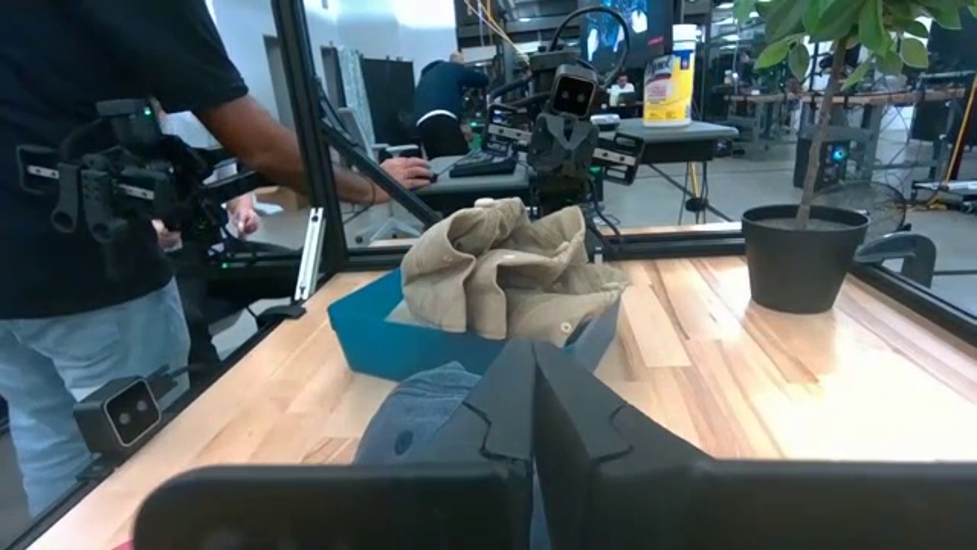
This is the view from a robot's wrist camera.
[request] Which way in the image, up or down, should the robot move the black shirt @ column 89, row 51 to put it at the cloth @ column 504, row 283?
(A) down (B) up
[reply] (A) down
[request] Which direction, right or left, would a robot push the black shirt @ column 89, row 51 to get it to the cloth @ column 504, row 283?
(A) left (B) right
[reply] (B) right
